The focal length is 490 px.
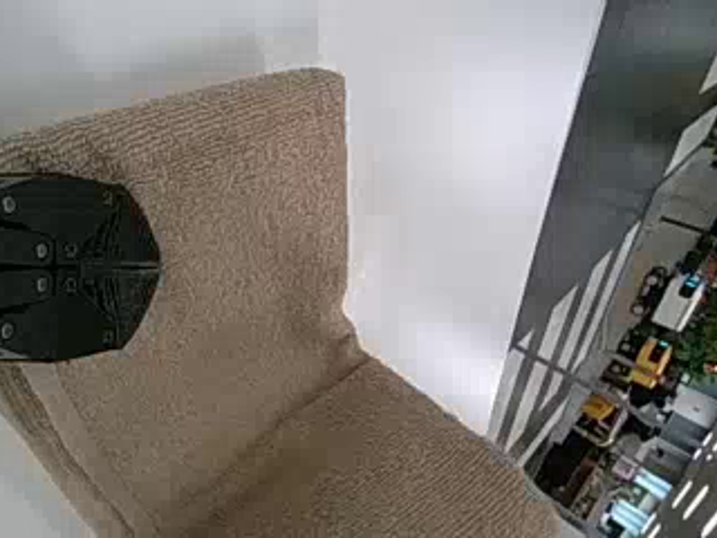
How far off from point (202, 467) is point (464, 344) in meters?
0.337

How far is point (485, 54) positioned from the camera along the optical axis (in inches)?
12.63

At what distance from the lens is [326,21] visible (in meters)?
0.213

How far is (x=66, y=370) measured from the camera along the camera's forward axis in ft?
0.583

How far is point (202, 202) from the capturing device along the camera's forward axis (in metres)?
0.195

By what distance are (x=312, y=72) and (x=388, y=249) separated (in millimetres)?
145

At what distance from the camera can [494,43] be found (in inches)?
12.71

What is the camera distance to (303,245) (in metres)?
0.244

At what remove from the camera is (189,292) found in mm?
208

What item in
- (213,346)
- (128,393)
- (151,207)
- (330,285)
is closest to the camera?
(151,207)

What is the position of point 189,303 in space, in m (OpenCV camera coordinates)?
(-0.076, 0.015, 0.211)

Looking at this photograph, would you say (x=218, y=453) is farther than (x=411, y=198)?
No

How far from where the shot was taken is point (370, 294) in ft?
1.102

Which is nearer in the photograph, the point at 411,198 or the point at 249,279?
the point at 249,279

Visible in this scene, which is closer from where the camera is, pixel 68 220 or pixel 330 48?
pixel 68 220

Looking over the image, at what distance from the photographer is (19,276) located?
4.74 inches

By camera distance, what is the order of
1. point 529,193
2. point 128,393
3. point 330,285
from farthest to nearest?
point 529,193
point 330,285
point 128,393

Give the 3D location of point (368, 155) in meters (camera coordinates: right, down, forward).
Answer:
(0.005, -0.063, 0.273)

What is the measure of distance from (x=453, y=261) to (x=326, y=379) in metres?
0.180

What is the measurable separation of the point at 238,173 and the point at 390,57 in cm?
11.0

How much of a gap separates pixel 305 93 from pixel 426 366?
320 mm

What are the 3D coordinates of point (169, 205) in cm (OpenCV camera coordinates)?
(-7.4, -2.5, 18.3)

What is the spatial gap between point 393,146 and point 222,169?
122mm
